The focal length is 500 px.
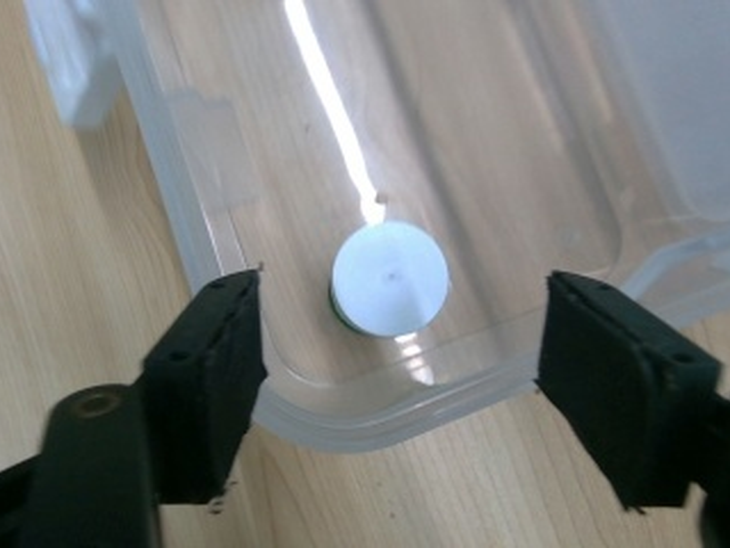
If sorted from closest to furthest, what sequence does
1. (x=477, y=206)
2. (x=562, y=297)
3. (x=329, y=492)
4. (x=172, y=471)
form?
(x=172, y=471), (x=562, y=297), (x=329, y=492), (x=477, y=206)

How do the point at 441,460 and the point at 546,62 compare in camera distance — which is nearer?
the point at 441,460

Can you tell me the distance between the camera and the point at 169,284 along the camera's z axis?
21.7cm

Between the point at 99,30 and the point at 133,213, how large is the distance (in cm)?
9.6

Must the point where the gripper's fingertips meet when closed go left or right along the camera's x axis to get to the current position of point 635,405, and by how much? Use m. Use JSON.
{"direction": "right", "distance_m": 0.032}

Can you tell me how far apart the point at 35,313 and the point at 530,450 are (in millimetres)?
225

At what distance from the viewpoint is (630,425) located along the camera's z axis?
0.073m

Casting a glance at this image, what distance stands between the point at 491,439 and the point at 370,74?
18.0 cm

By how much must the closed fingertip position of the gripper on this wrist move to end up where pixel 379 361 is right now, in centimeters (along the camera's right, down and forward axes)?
(-0.1, 3.3, 11.0)

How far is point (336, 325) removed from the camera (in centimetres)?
22.2

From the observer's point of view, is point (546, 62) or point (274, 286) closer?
point (274, 286)

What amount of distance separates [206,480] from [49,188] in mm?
200

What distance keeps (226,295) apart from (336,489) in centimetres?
15.4

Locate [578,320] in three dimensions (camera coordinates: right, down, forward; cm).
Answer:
(3.7, 0.8, 8.6)

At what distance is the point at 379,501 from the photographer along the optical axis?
0.214 meters

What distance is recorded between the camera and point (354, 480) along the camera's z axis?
21.4 cm

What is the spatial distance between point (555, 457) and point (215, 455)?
19.7cm

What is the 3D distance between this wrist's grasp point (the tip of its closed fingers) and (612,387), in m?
0.048

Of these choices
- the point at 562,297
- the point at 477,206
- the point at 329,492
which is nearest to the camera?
the point at 562,297

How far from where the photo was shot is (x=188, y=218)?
12.9 centimetres

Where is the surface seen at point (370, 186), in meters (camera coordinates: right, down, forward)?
(0.003, -0.041, 0.233)

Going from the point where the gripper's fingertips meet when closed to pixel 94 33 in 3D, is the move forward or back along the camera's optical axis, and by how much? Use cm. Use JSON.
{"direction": "forward", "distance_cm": 2.7}

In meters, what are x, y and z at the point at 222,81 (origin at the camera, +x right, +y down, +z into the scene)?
(-0.067, -0.091, 0.232)

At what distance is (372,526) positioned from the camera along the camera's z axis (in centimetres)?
21.2

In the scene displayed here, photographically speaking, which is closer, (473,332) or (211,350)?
(211,350)

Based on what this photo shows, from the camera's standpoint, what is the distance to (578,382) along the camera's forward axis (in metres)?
0.087

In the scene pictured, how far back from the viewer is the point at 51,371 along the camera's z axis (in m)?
0.207
